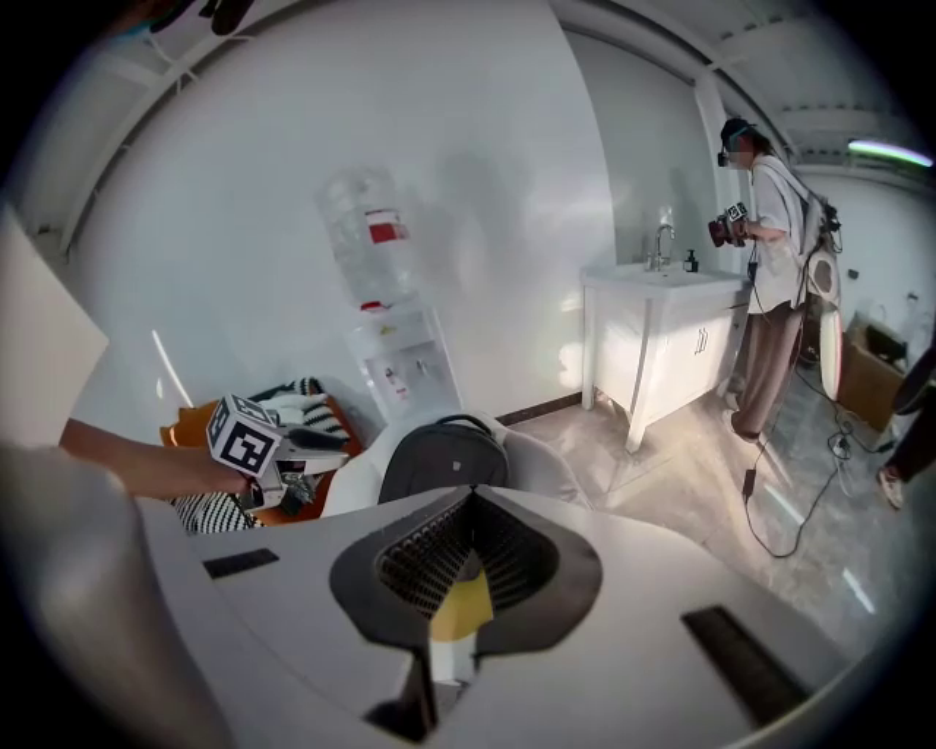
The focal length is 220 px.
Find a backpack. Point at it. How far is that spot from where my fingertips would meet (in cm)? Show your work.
Where the fingertips would meet: at (459, 480), depth ≈ 10.7 cm
Backpack: at (443, 454), depth ≈ 53.9 cm
Forward = object depth − fingertip depth = 53.9 − 10.7 = 43.2 cm
Right of the fingertips ≈ -6.7 cm
Down from the fingertips ≈ 14.5 cm
Total distance = √(forward² + right² + down²) = √(43.2² + (-6.7)² + 14.5²) = 46.1 cm
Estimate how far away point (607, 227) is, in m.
0.879
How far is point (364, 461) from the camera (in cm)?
67.9
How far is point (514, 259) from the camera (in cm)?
89.9
